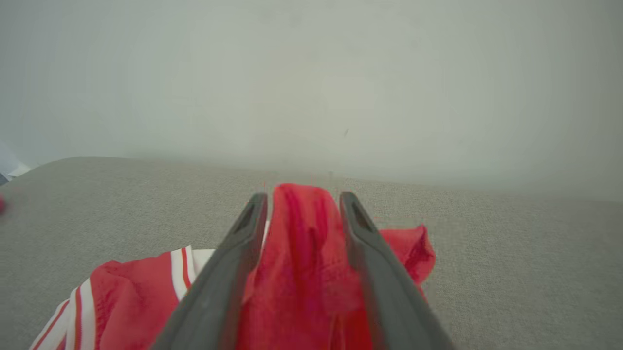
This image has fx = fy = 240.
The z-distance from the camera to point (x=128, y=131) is 55 centimeters.
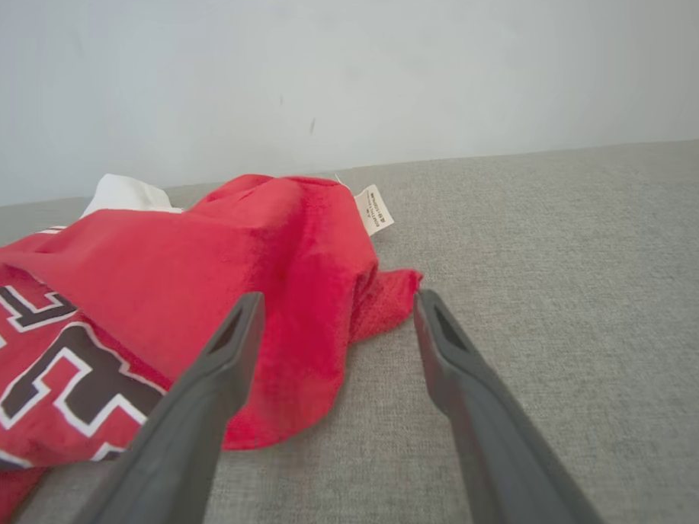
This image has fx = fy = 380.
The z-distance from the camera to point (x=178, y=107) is 50 centimeters.
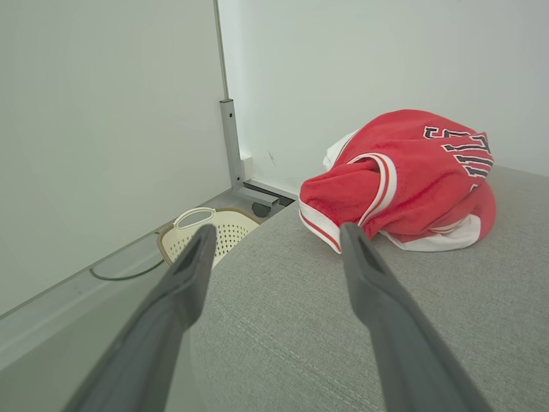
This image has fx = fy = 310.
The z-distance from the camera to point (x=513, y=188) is 41 centimeters.
